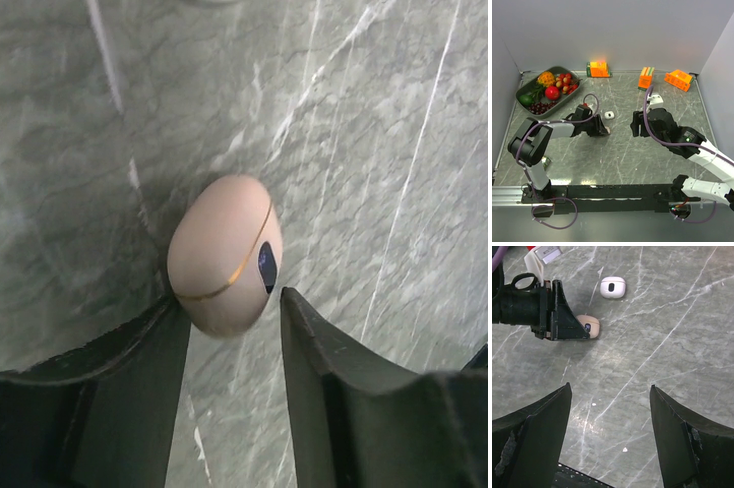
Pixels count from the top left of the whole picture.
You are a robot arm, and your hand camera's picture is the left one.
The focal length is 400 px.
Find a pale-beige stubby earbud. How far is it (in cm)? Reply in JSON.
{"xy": [221, 254], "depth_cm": 11.7}
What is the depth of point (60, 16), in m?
0.099
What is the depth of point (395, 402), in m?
0.040
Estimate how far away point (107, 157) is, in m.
0.118
